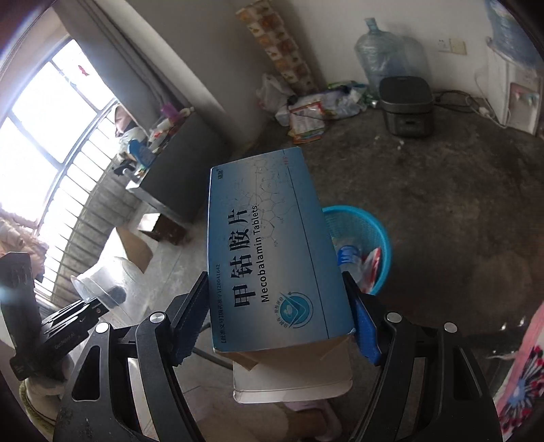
sensor-to-point at (185, 207) distance (millimeters) ... 1075
Distance (the point at (421, 258), the point at (248, 212)) (millimeters) ... 556
the point at (191, 60) to the point at (354, 360) straight line (millimeters) ... 1466
viewer distance to the point at (173, 180) (millimeters) ... 995
depth at the point at (354, 360) (millimeters) ... 421
the point at (248, 212) z distance from camera (millimeters) ... 119
